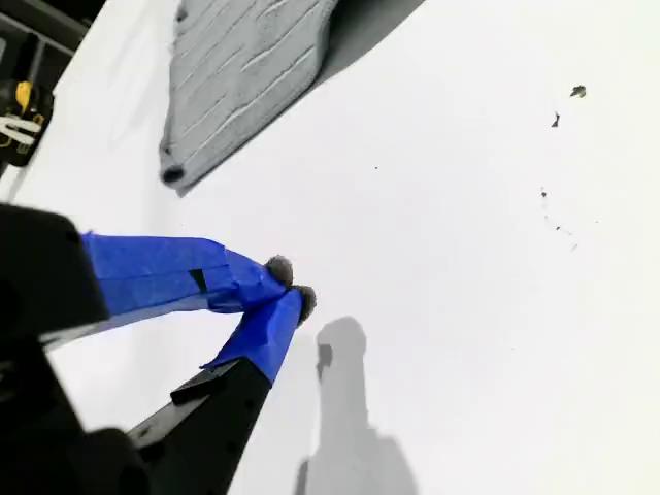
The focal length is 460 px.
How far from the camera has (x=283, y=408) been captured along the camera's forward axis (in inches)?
6.44

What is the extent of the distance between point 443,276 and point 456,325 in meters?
0.015

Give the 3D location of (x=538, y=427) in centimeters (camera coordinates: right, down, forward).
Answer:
(4.6, 4.1, 10.6)

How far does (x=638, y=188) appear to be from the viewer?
0.345ft

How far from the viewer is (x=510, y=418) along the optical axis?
110 mm

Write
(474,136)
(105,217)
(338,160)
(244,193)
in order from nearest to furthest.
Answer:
(474,136) < (338,160) < (244,193) < (105,217)

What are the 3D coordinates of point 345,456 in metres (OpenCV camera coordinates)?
(0.004, 0.062, 0.139)

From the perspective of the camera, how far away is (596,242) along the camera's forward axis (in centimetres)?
10.8

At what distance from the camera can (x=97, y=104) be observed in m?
0.532

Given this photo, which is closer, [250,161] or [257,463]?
[257,463]

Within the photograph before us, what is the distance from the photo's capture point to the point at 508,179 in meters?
0.129

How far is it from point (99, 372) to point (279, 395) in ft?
0.556

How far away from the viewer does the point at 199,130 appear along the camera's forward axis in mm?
280

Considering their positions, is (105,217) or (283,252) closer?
(283,252)

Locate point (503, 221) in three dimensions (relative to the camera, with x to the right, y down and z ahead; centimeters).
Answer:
(4.6, -0.7, 12.6)

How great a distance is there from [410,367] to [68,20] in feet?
12.114

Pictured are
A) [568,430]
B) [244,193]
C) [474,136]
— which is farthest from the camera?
[244,193]

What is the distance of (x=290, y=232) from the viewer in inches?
7.52

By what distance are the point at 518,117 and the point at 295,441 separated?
12.3 cm

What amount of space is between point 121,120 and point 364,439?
408mm

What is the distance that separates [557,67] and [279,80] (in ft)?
0.447

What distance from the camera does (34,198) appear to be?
2.190 feet

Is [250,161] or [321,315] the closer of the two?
[321,315]
